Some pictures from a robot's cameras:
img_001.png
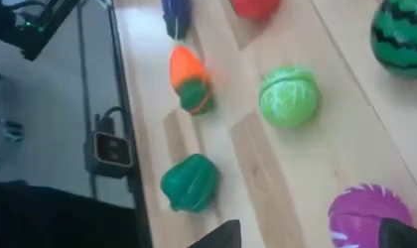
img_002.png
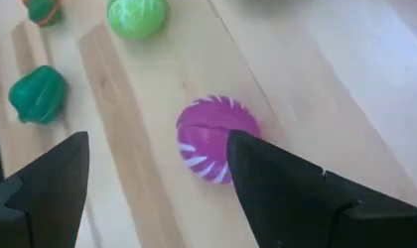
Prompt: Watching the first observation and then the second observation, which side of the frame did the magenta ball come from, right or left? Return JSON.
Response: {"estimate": "right"}

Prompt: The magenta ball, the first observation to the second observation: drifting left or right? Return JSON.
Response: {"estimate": "left"}

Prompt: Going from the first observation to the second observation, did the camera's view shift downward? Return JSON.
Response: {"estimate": "yes"}

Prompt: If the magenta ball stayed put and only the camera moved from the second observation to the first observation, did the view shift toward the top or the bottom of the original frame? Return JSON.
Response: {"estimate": "the top"}

